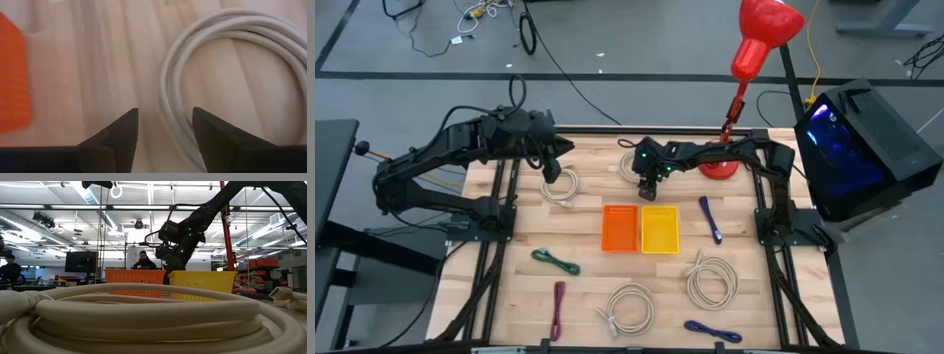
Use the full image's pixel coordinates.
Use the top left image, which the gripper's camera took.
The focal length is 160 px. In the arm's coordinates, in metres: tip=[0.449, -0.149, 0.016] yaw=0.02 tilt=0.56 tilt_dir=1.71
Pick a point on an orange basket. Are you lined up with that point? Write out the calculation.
Orange basket: pixel (11, 76)
Where the gripper would land: (166, 114)
Offset right in the picture: about -0.116 m
Offset up in the picture: about 0.027 m
Picture right, in the arm's axes = (cos(yaw), sin(yaw)) = (cos(0.02), sin(0.02)) = (1.000, 0.020)
Picture up, in the arm's axes = (-sin(yaw), cos(yaw)) = (-0.020, 1.000)
Move = offset right * picture right + offset up * picture up = -0.116 * (1.000, 0.020) + 0.027 * (-0.020, 1.000) = (-0.117, 0.025) m
Target = tip + move = (0.449, -0.149) + (-0.117, 0.025) = (0.332, -0.124) m
Distance to move = sqrt((-0.117)^2 + 0.025^2) = 0.120 m
Lined up (within 0.02 m)? 0.120 >= 0.02, so no
